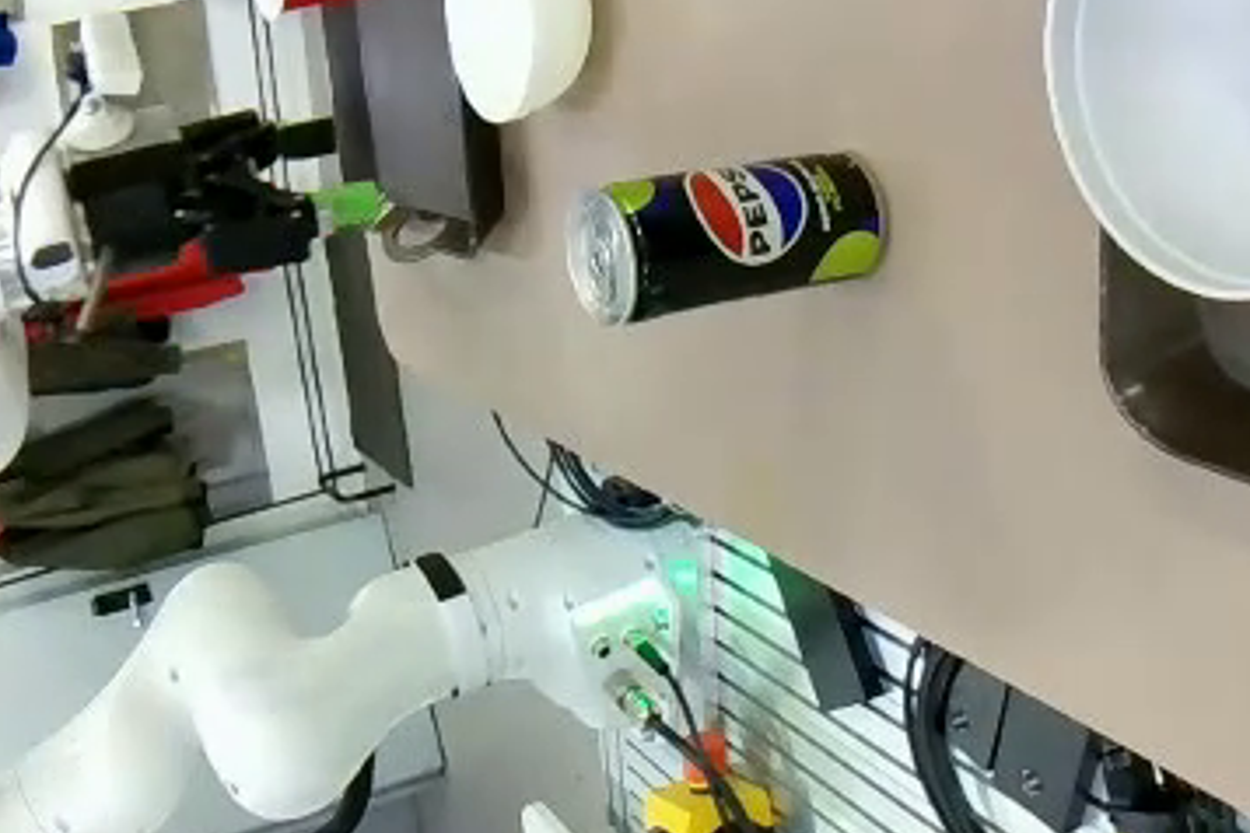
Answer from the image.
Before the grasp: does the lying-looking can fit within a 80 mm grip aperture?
yes

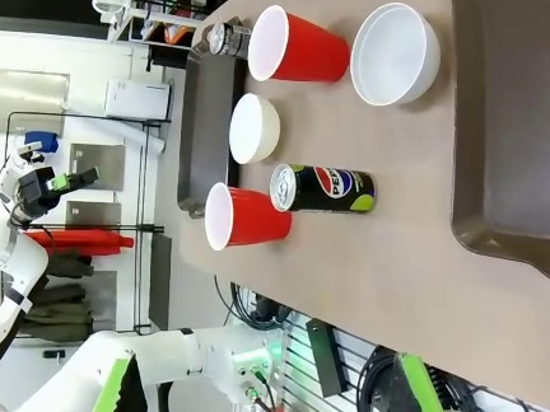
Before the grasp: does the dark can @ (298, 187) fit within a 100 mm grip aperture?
yes

